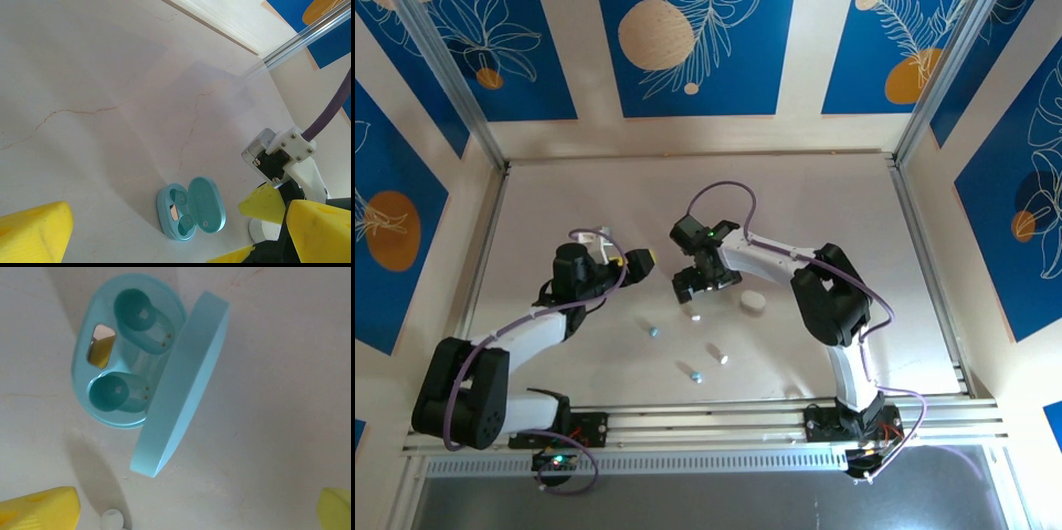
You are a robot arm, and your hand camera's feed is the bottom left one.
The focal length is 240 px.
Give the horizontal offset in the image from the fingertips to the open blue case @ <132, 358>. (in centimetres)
left by 2.4

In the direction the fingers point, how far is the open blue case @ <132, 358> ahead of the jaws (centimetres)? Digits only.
1.5

